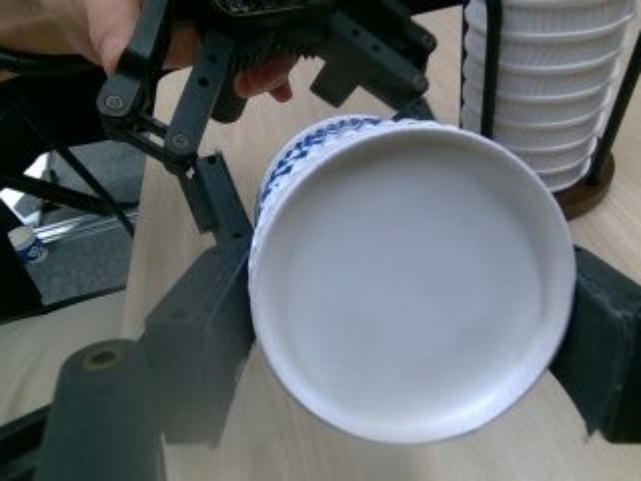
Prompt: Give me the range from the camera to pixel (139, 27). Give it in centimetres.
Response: Roughly 14.3cm.

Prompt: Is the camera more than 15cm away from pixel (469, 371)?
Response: nope

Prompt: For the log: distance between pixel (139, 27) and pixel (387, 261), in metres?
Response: approx 0.121m

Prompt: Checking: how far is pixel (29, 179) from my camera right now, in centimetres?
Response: 125.6cm.

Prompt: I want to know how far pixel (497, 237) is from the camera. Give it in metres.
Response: The depth is 0.074m.

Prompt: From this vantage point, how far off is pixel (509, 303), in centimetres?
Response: I'd estimate 7.6cm.

